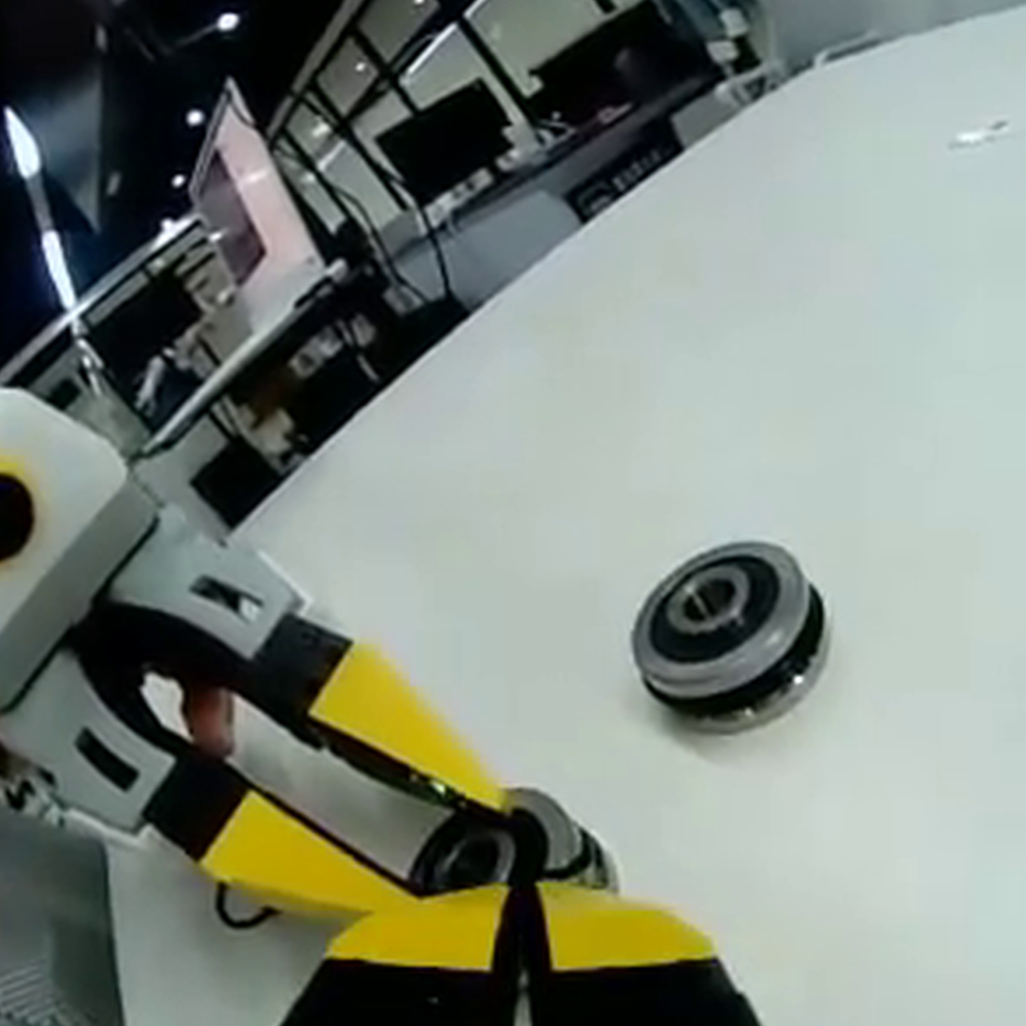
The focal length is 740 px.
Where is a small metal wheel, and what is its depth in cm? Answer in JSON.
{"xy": [726, 639], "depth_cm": 14.3}
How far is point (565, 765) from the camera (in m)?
0.171
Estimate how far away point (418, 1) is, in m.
3.656
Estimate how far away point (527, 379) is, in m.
0.422
